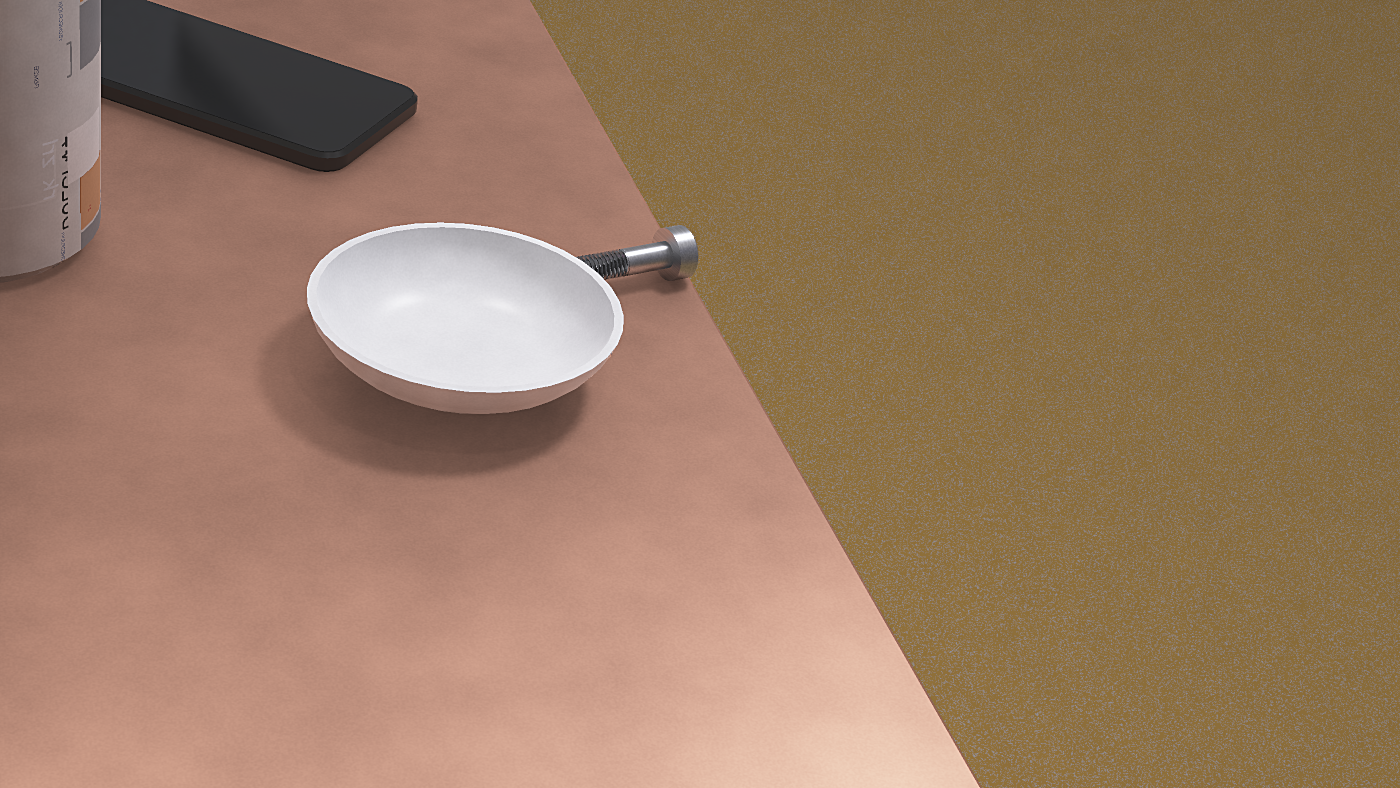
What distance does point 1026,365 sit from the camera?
227.8cm

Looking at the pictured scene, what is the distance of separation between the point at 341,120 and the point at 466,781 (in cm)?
33.8

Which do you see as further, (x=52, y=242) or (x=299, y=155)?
(x=299, y=155)

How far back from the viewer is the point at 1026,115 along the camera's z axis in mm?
2828

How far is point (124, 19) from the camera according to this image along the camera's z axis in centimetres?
81.7

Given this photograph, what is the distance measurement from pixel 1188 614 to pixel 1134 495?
7.30 inches

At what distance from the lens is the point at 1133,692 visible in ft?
6.034

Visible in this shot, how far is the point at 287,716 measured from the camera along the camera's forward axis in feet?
1.717

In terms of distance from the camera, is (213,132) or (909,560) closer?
(213,132)

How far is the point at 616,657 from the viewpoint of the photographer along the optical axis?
562 mm

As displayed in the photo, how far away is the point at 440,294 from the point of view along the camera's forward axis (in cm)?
68.9

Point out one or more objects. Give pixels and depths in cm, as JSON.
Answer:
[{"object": "bolt", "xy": [656, 255], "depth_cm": 72.1}]

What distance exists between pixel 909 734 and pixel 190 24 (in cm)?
44.3

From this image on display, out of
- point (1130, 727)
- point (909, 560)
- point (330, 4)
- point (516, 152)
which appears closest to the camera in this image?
point (516, 152)

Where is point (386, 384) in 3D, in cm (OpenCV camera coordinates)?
(-9.4, -0.3, 61.9)

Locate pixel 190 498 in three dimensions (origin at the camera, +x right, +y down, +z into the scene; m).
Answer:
(-0.145, 0.030, 0.589)

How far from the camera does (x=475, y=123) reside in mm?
810

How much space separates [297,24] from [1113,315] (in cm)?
167.7
